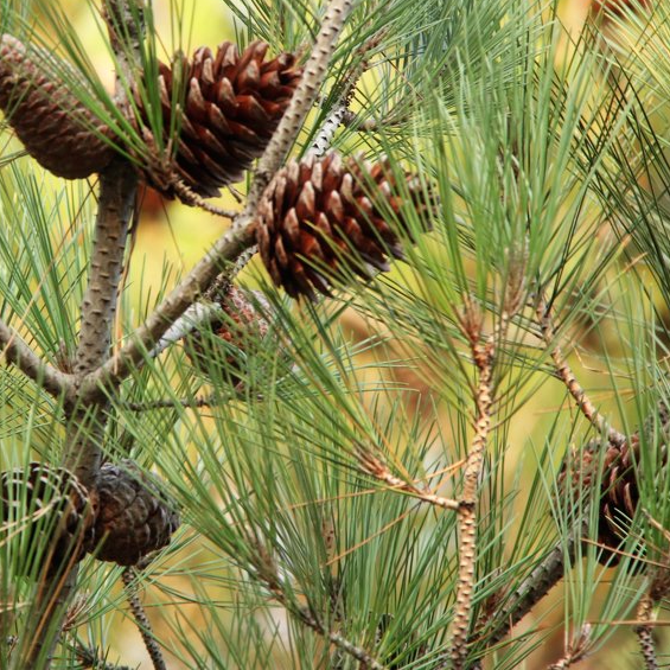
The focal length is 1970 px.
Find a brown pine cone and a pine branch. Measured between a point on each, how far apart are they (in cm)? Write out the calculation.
Brown pine cone: at (336, 221), depth ≈ 81.5 cm
Pine branch: at (286, 126), depth ≈ 86.0 cm
Offset in the image plane ≈ 4.4 cm
Depth offset = 86.0 - 81.5 = 4.5 cm
Distance = √(offset in the image plane² + depth offset²) = √(4.4² + 4.5²) = 6.3 cm
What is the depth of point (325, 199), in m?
0.815
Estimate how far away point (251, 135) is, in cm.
87.9
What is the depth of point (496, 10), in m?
1.026
